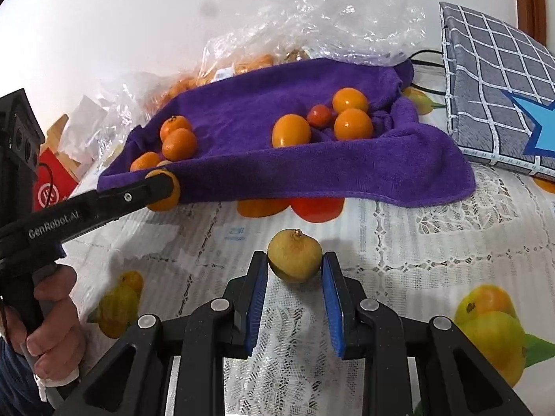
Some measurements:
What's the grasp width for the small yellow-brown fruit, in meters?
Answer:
0.027 meters
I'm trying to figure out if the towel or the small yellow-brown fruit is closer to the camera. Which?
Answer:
the small yellow-brown fruit
